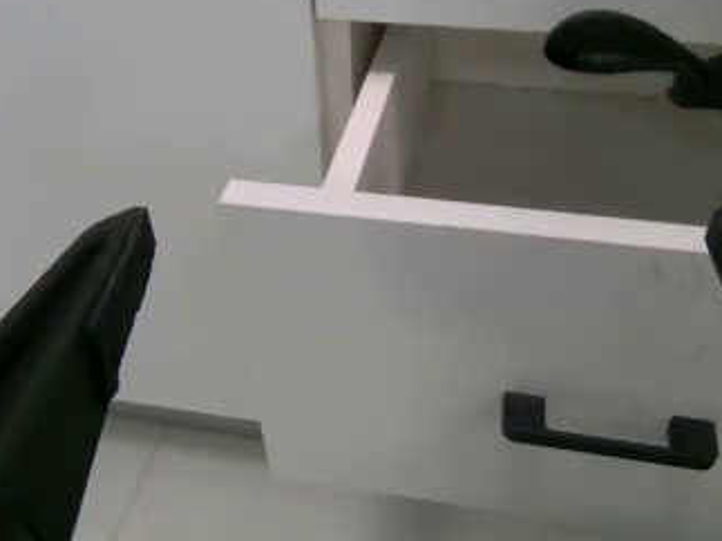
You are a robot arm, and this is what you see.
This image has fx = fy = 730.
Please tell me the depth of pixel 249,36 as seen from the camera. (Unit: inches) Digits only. 18
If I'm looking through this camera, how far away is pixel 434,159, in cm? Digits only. 62
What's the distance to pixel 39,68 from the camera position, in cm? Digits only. 51
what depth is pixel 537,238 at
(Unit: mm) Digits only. 300
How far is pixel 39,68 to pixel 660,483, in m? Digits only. 0.47
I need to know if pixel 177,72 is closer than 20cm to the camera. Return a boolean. false
